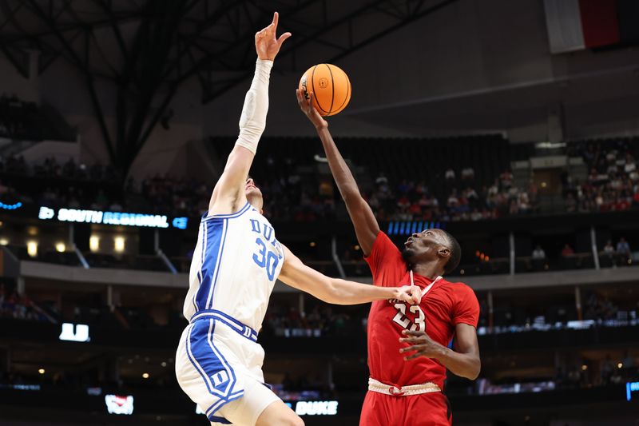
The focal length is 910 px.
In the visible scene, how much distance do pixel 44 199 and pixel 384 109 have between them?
21.0 meters

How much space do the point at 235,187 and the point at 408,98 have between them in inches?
1897

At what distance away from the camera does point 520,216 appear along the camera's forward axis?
4431cm

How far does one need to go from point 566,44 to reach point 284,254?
46609 millimetres

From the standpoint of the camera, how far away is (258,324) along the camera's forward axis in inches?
234

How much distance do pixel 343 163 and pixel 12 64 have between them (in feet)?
145

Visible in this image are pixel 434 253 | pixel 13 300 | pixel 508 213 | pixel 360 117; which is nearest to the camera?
pixel 434 253

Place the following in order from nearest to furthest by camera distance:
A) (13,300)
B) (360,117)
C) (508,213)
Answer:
(13,300), (508,213), (360,117)

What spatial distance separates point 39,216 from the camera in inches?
1635

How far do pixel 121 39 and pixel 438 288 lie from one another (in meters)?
41.7

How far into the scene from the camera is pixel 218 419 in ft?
18.5

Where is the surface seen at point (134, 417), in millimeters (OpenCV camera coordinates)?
(-7049, 7795, 34875)

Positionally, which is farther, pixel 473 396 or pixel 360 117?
pixel 360 117

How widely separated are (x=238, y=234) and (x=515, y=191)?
41.3m

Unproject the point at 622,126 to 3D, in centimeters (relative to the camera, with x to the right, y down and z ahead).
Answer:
(1703, -485, 5141)

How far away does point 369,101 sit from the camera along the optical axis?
54.2m

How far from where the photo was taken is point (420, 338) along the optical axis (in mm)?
6281

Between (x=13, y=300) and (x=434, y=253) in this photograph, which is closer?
(x=434, y=253)

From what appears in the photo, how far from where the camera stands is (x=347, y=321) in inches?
1539

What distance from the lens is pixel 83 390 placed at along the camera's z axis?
3394cm

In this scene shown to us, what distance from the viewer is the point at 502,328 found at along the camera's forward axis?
38.3m

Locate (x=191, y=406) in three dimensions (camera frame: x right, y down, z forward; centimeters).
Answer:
(-483, 729, 3450)

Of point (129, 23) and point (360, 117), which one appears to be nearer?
point (129, 23)
